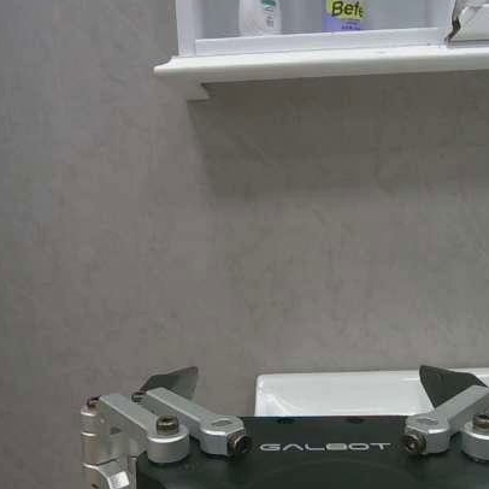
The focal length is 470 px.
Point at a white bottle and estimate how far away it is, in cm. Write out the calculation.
Location: (260, 1)
Edge pixels: (240, 3), (278, 3)
Apparent span = 278 − 240 = 38 px
Real span ≈ 4.1 cm
Distance from the camera = focal length × real span ÷ apparent span = 470 × 4.1 ÷ 38 = 50.7 cm
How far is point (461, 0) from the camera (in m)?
0.46
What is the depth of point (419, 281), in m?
0.62
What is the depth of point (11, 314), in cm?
65.3
